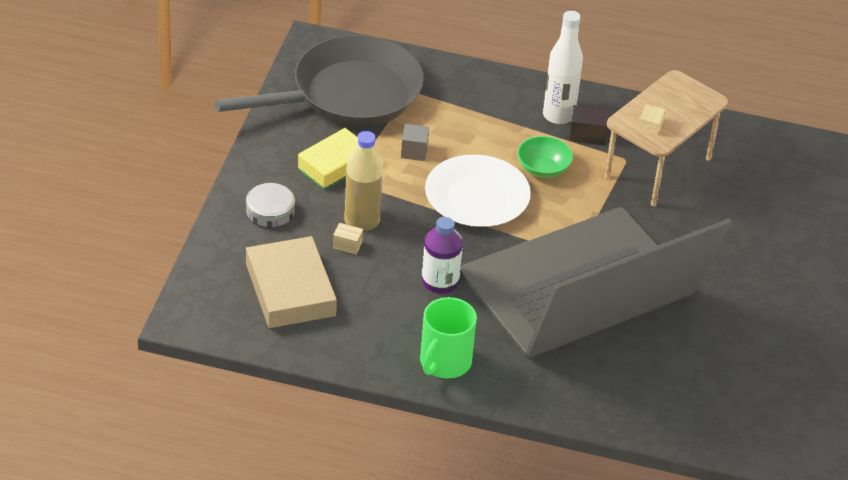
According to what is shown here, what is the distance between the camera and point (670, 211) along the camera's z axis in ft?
12.950

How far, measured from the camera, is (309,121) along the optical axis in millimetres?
4068

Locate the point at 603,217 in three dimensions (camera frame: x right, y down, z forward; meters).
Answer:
(0.318, -0.040, 3.908)

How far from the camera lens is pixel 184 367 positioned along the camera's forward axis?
4780 millimetres

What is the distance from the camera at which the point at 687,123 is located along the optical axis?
3.913 meters

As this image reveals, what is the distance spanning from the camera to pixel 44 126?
17.450 feet

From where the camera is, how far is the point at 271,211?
3.837 metres

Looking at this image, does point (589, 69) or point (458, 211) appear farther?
point (589, 69)

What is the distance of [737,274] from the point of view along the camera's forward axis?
384.1 centimetres

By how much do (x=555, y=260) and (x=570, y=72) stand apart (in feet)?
1.295

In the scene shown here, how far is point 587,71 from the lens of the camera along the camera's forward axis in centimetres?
558.7

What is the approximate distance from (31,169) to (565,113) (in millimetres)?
1635

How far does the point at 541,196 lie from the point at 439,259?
0.328m

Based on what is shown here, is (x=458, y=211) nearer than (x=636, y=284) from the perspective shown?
No

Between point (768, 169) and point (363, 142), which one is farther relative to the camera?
point (768, 169)

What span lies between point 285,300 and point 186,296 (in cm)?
17.7

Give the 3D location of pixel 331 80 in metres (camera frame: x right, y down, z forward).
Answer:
(-0.174, -0.300, 4.149)
